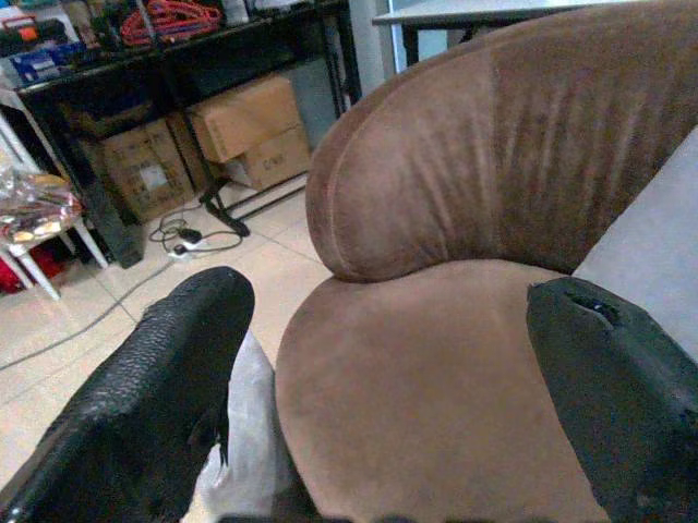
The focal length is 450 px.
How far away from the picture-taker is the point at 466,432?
494 mm

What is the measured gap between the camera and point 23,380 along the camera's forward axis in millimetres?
1290

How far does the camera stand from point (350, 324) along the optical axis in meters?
0.68

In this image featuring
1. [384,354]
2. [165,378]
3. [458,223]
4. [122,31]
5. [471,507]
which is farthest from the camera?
[122,31]

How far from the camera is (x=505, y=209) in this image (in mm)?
723

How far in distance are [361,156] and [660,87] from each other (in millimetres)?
406

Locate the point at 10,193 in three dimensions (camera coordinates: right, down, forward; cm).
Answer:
(-110.7, -21.6, 140.3)

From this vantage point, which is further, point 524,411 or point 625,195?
point 625,195

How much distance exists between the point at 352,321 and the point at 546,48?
0.50 m

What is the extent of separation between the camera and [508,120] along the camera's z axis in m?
0.68

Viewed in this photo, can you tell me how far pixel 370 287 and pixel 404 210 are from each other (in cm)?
14.2

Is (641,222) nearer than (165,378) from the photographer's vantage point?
No

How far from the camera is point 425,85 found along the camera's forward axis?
0.71 m

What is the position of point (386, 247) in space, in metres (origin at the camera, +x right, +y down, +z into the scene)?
(0.050, -0.022, 0.742)

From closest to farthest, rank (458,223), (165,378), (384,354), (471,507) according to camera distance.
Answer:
(165,378), (471,507), (384,354), (458,223)

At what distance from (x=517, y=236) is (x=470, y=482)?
0.42 metres

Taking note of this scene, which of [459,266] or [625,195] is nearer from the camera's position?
[625,195]

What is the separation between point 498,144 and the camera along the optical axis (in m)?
0.69

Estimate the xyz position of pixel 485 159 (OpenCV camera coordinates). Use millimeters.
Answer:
(205, -161, 706)

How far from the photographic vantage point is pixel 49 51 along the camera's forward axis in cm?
161.4

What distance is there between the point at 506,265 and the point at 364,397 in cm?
35.2

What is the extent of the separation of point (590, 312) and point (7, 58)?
2.13 m

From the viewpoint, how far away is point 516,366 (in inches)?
21.83
